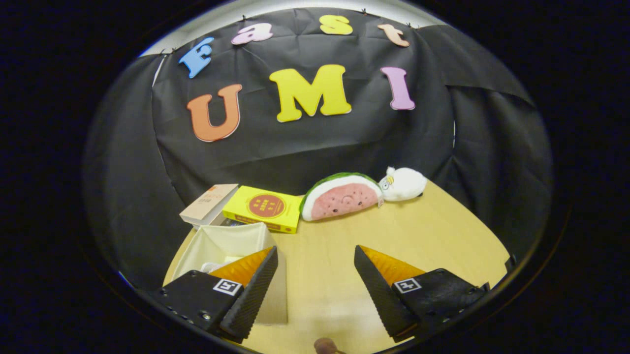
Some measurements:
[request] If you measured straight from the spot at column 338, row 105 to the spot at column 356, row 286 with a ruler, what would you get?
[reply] ~78.6 cm
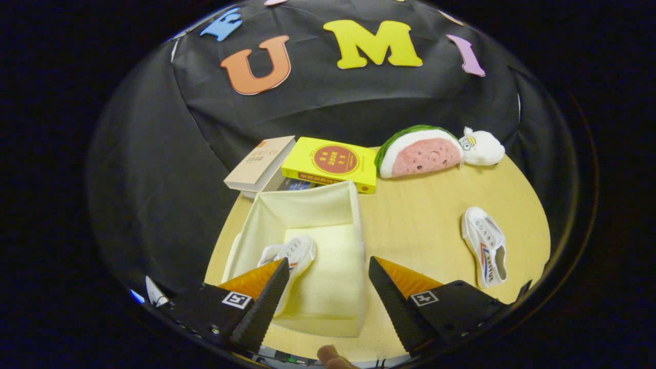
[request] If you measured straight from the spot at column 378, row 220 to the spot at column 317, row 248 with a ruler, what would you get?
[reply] ~16.2 cm
